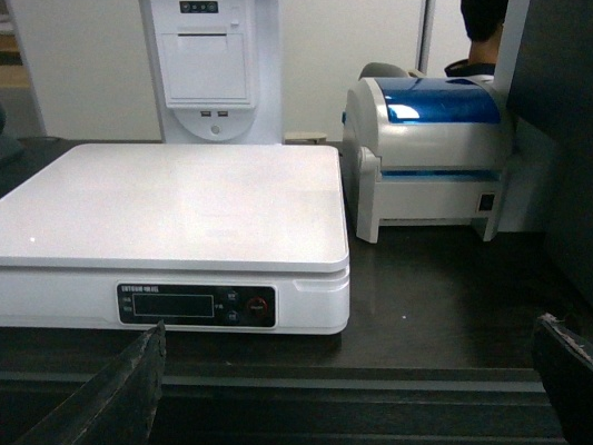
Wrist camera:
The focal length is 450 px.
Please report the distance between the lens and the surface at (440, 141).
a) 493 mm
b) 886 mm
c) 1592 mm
a
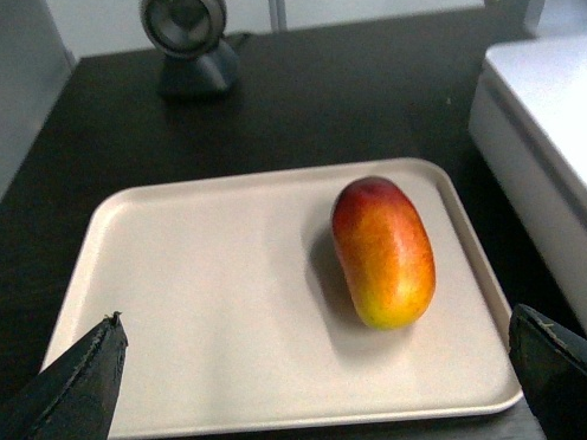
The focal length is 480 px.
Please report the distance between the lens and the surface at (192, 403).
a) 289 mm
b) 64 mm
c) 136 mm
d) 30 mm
a
